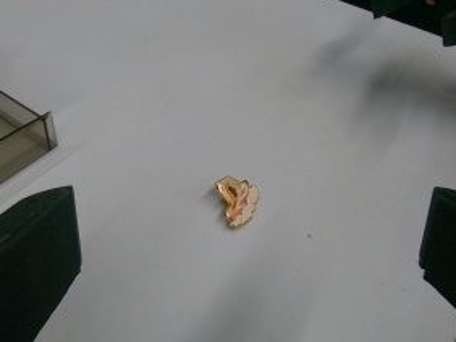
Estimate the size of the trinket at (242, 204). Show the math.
Physical span ≈ 3.0 cm
Opposite edges: (234, 177), (247, 221)
Apparent span = √((247 − 234)² + (221 − 177)²) = 46 px
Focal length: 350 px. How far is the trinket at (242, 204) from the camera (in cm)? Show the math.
Depth = focal length × physical span ÷ apparent span = 350 × 3.0 ÷ 46 = 22.8 cm
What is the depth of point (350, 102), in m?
0.342
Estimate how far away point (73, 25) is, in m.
0.366
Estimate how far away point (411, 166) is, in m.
0.292
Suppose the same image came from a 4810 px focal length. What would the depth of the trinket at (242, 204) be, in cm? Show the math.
Depth = focal length × physical span ÷ apparent span = 4810 × 3.0 ÷ 46 = 313.7 cm
